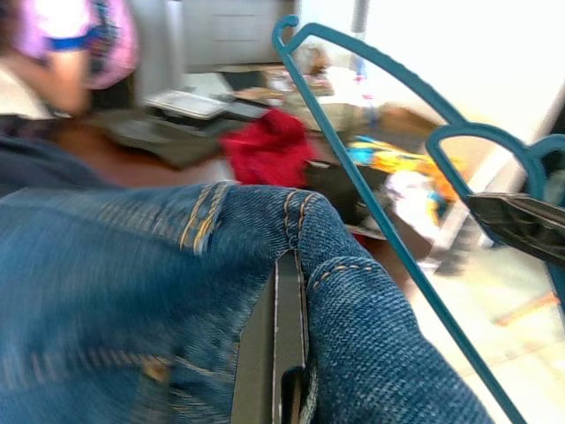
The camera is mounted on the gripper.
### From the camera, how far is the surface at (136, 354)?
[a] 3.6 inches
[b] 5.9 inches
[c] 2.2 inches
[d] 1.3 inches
b

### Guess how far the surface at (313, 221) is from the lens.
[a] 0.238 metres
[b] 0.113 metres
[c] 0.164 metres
b

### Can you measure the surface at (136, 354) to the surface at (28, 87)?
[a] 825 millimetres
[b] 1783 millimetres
a

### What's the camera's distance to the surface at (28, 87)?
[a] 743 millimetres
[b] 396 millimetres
a

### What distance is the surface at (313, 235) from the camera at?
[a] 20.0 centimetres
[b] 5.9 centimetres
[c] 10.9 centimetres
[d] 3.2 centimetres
c

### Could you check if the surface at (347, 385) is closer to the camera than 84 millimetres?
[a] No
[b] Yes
b

